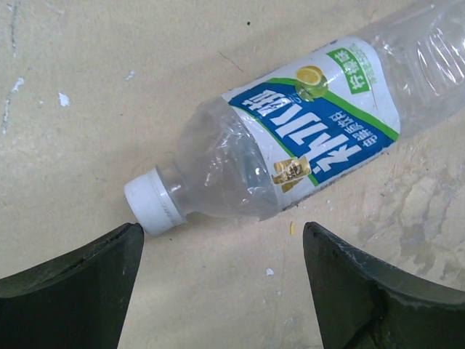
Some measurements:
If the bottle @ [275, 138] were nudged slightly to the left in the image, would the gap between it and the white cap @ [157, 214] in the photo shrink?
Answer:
yes
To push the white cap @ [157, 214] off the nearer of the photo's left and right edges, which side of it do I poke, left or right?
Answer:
right
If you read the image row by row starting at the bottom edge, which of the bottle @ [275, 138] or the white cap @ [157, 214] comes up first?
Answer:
the white cap
